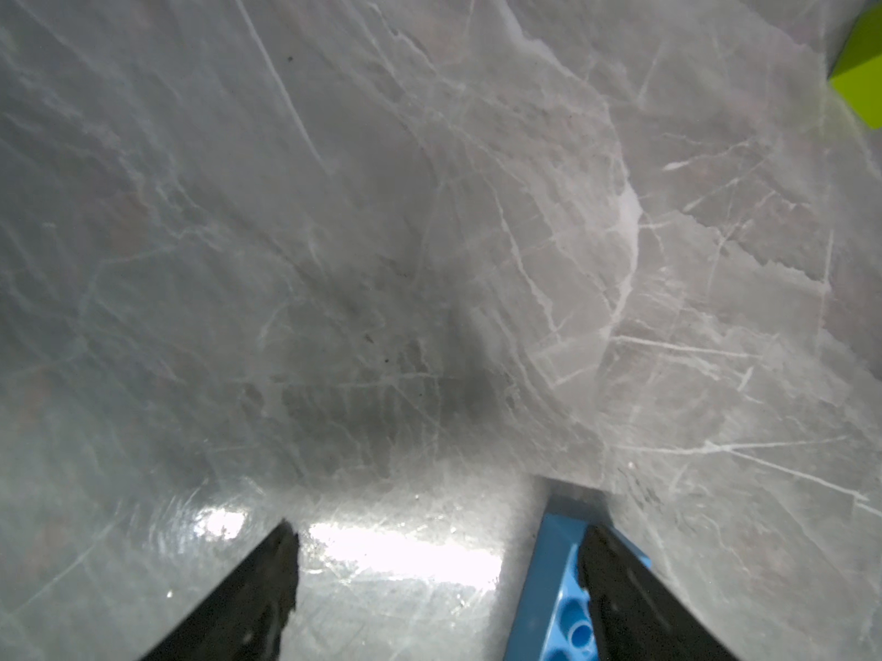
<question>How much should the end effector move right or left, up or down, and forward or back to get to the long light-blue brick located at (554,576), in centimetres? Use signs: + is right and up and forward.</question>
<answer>[3.5, -3.4, 1.2]</answer>
